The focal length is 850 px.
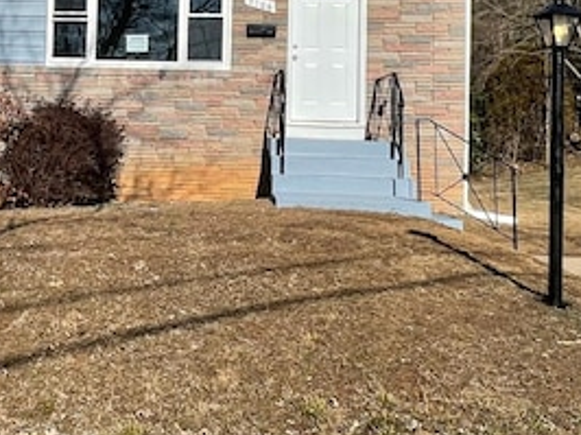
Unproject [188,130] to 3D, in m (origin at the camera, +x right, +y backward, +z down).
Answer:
(-1.30, -10.74, -1.11)

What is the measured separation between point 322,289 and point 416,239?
6.33 feet

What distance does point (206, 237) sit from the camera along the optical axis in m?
7.46

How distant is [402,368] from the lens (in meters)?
5.21

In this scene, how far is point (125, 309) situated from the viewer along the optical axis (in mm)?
5712

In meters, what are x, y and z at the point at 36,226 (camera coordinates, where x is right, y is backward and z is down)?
(-2.43, -7.94, 0.10)

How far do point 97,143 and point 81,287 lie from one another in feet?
13.3

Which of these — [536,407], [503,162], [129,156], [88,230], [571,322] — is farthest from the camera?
[503,162]

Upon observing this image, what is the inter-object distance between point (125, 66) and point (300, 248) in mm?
4540

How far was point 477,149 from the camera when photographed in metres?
18.7

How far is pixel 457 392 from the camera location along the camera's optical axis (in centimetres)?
501

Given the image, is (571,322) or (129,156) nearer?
(571,322)

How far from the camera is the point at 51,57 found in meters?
10.5

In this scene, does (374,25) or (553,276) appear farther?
(374,25)

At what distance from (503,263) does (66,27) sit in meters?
6.16

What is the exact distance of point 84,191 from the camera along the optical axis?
31.8 feet

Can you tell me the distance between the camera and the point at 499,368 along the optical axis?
5322 mm

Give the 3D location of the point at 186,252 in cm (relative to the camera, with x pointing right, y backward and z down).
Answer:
(-85, -694, 28)

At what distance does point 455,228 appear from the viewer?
9.25 m

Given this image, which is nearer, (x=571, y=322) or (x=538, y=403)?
(x=538, y=403)

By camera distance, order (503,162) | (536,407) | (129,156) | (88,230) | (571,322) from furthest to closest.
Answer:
1. (503,162)
2. (129,156)
3. (88,230)
4. (571,322)
5. (536,407)

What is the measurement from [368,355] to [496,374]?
2.33ft

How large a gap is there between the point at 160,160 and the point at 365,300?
5.18 m
